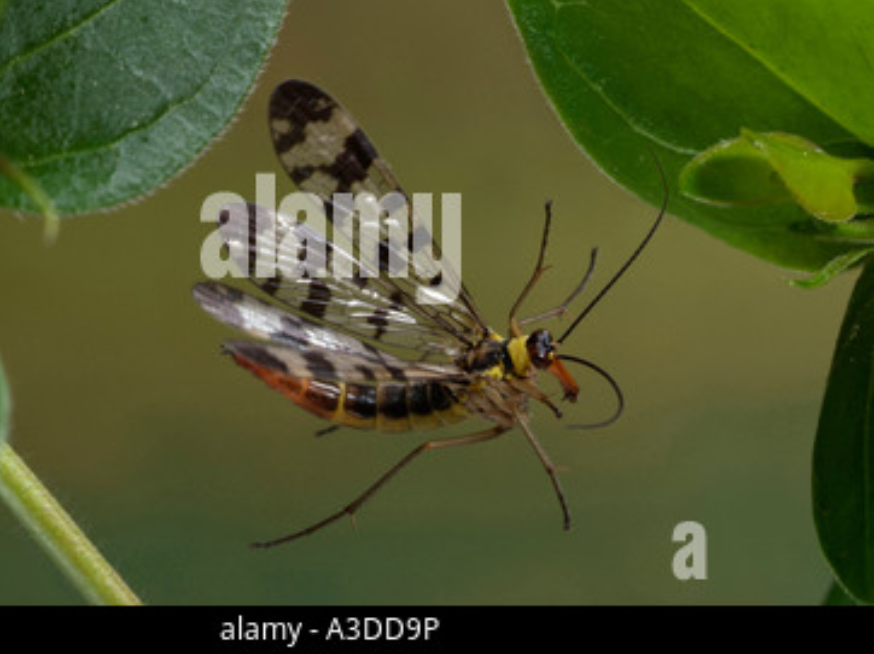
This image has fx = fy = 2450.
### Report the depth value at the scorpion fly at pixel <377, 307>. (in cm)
10.8 cm

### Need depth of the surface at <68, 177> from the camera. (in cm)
10.5 cm

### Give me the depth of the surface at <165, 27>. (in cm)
10.4 cm

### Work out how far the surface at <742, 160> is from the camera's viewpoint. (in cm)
10.4 cm

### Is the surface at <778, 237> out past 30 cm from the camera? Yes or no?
no

